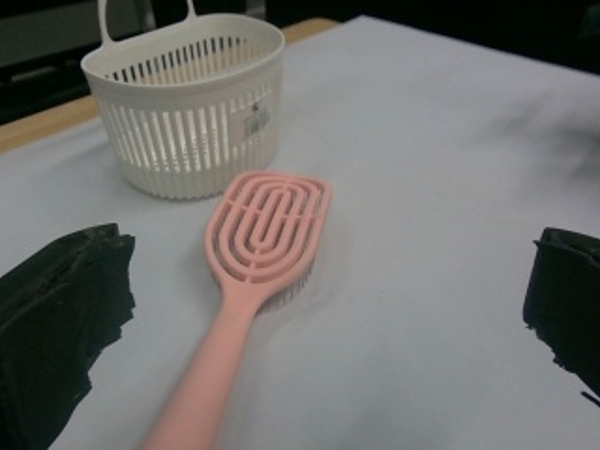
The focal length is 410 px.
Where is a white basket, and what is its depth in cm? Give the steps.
Location: (212, 134)
Edges: (92, 93), (277, 106)
Span in the image = sqrt((277 - 92)^2 + (106 - 93)^2) = 185 px
True span: about 13.8 cm
Distance = focal length * true span / span in the image = 410 * 13.8 / 185 = 30.6 cm
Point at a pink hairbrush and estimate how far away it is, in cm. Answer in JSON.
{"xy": [269, 218], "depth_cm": 27.6}
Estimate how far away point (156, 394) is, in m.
0.217
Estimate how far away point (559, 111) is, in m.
0.460
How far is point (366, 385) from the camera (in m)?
0.223
